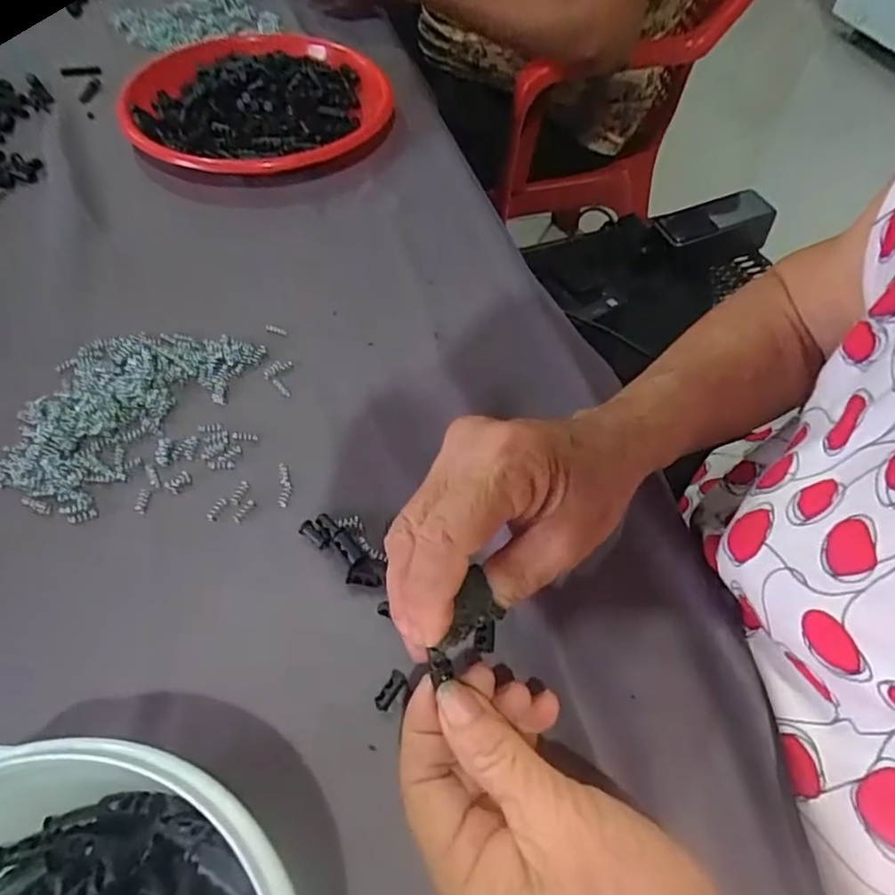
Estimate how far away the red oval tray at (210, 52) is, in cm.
52.3
